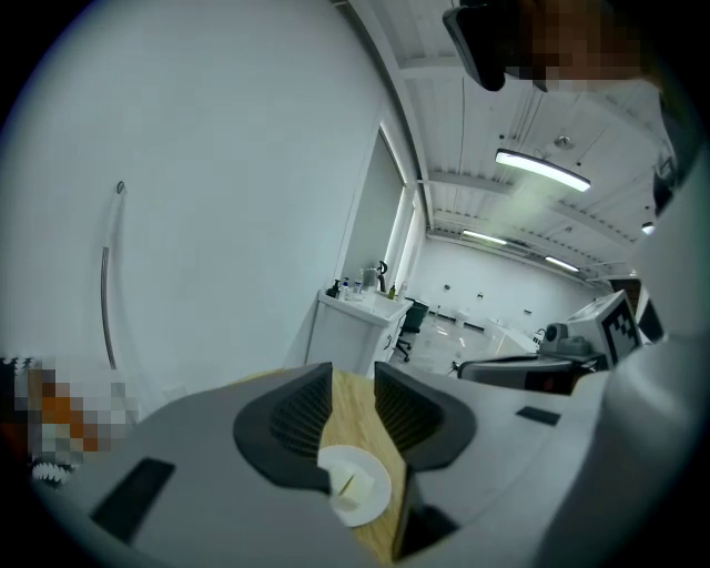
Say the depth of the point at (344, 237). Tell me briefly. Approximately 1157mm.
What is the depth value of the point at (296, 358)? Tell me briefly. It's about 1033mm away.
What is the depth value of the point at (383, 327)? Tell me briefly. 886mm or so.
For my depth test, please say which of the point at (378, 245) and the point at (468, 272) is the farther object. Tell me briefly. The point at (468, 272), by depth.
Which one is deeper in the image, the point at (300, 345) or the point at (454, 262)? Tell me briefly. The point at (454, 262) is further.
Compute the norm of the vector from the point at (454, 262) to the point at (300, 345). Tell me briefly. Roughly 4633mm in a straight line.
Measure the straight-line distance from the point at (468, 272) to the point at (296, 358). Tell me briefly. Just about 4802mm.
